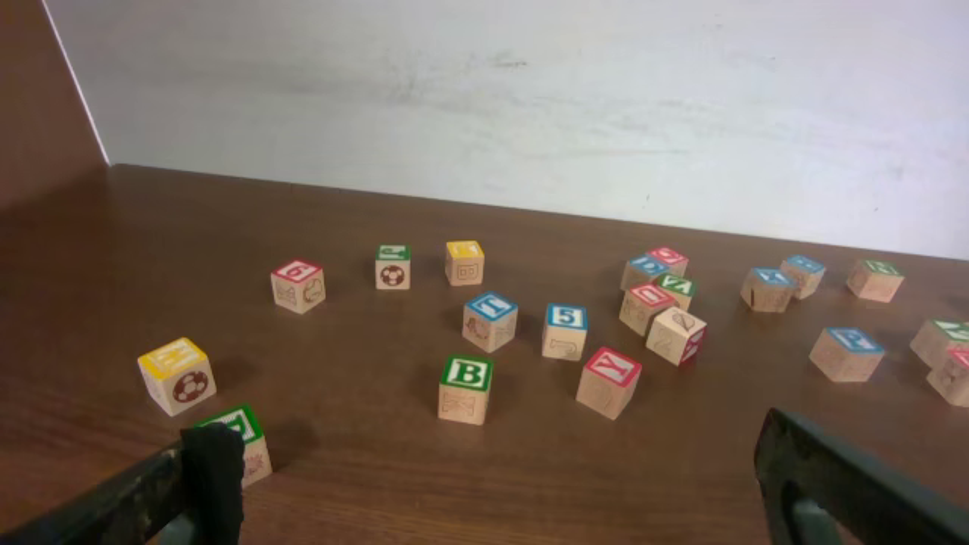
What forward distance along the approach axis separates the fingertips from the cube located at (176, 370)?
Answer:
17.0 cm
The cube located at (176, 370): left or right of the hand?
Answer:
Left
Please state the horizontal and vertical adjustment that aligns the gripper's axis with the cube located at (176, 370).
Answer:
18.8 cm left, then 11.2 cm down
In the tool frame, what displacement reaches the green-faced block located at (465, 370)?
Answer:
1.2 cm left, then 12.5 cm down, then 18.8 cm forward
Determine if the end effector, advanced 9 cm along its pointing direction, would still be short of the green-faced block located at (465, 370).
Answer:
Yes
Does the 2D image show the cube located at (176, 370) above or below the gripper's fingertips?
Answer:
Above
